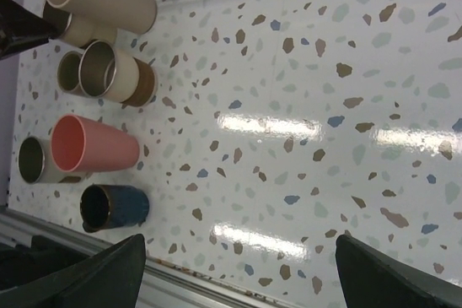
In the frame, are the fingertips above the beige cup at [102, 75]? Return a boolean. False
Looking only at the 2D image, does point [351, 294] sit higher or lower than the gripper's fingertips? Lower
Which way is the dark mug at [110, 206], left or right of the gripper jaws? left
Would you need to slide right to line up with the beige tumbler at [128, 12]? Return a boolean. False
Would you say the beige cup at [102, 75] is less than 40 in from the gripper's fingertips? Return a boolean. True
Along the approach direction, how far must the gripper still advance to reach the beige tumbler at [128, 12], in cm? 41.5
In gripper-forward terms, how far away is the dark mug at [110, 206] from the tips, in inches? 7.6
